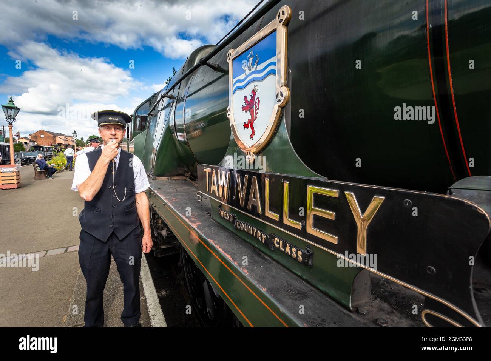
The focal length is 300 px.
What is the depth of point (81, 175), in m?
2.26
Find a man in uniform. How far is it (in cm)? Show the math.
Pixel: (111, 218)
Endpoints: (110, 110), (124, 326)
Size in the image = sqrt((124 - 110)**2 + (326 - 110)**2) = 216 px
Physical size ~ 167.3 cm
Distance = focal length * physical size / size in the image = 300 * 167.3 / 216 = 232.4 cm
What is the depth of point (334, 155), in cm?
153.8
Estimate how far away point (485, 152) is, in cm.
113.3
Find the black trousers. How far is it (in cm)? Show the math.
Pixel: (100, 273)
Endpoints: (102, 326), (111, 233)
Size in the image = sqrt((111 - 102)**2 + (326 - 233)**2) = 93 px
Physical size ~ 73.3 cm
Distance = focal length * physical size / size in the image = 300 * 73.3 / 93 = 236.5 cm
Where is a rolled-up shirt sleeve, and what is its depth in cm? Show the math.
Pixel: (139, 176)
Endpoints: (133, 154), (143, 191)
Size in the image = sqrt((143 - 133)**2 + (191 - 154)**2) = 38 px
Physical size ~ 31.9 cm
Distance = focal length * physical size / size in the image = 300 * 31.9 / 38 = 251.8 cm
